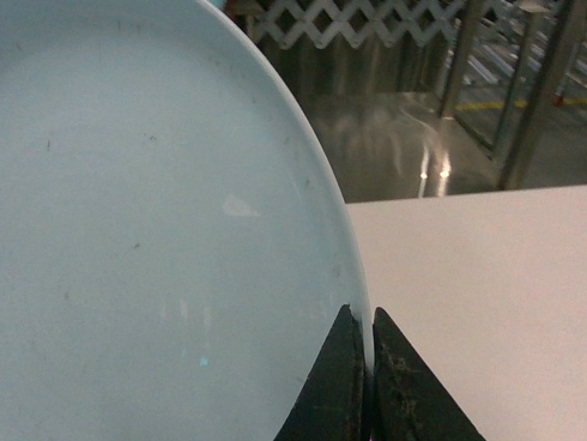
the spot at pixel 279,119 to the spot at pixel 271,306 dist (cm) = 4.1
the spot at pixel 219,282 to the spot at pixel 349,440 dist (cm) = 5.5
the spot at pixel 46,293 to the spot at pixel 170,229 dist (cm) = 4.9
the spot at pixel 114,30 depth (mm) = 123
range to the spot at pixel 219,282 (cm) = 11.3
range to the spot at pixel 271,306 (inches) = 4.2
